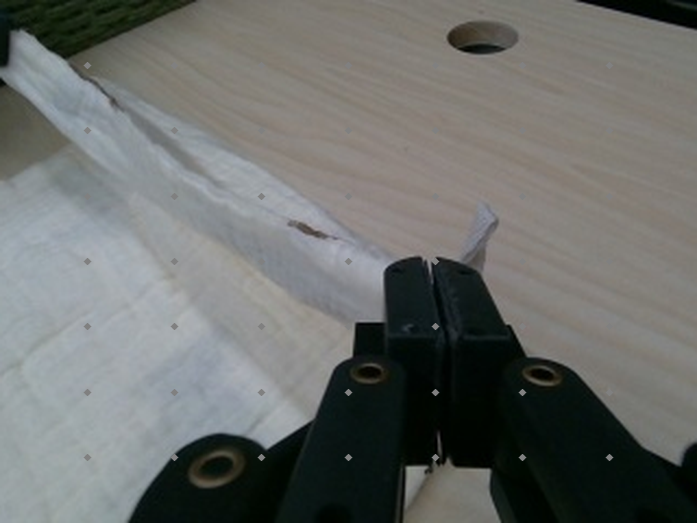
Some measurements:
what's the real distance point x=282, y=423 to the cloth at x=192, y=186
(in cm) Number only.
10.1
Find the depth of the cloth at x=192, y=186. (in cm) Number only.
19.7
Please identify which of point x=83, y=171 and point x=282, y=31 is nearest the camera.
point x=83, y=171
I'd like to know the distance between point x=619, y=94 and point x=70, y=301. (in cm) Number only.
31.1
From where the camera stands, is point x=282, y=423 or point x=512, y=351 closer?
point x=512, y=351
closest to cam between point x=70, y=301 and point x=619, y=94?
point x=70, y=301
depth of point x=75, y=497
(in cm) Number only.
16.9
